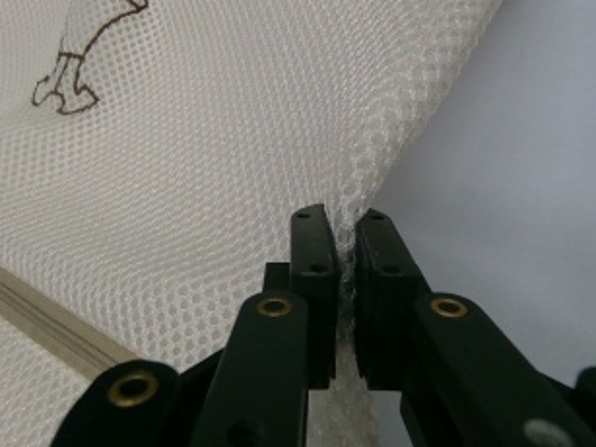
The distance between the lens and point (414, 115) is 99 mm.
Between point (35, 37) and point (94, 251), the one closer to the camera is point (94, 251).
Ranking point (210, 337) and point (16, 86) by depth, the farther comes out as point (16, 86).
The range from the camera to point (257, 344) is 62 mm.
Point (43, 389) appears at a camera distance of 130 mm.
